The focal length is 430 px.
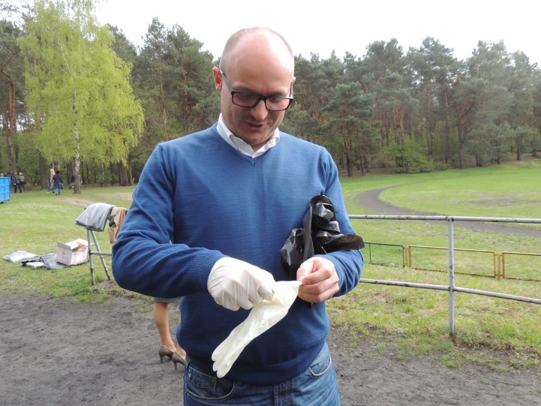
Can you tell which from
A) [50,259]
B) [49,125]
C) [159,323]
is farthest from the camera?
[49,125]

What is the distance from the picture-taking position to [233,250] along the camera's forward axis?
1.41m

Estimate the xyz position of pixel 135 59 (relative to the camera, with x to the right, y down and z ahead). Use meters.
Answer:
(-14.30, -15.15, 44.46)

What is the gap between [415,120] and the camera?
59993 mm

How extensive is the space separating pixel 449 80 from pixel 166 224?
2433 inches

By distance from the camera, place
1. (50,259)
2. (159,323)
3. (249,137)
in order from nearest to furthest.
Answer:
(249,137) → (159,323) → (50,259)

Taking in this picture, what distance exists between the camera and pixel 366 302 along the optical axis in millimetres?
5295

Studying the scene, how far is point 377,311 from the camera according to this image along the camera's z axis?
496 cm

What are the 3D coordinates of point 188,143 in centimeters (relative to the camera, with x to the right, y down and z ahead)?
(-30, -22, 154)

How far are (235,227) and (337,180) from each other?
1.90 feet

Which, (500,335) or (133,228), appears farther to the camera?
(500,335)

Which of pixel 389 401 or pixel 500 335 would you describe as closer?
pixel 389 401

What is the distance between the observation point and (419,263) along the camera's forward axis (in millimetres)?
12432

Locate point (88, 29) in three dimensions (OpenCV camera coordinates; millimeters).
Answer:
(-12360, -11786, 28491)

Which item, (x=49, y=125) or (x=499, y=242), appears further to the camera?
(x=49, y=125)

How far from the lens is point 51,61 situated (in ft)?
91.7

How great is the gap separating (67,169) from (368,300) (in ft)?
166

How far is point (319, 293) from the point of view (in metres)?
1.32

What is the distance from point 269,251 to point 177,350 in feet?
9.96

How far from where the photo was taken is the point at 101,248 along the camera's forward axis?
11.0m

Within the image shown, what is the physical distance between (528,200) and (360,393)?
87.6ft

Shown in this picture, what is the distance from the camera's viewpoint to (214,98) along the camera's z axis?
40.2m

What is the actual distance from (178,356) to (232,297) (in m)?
3.07
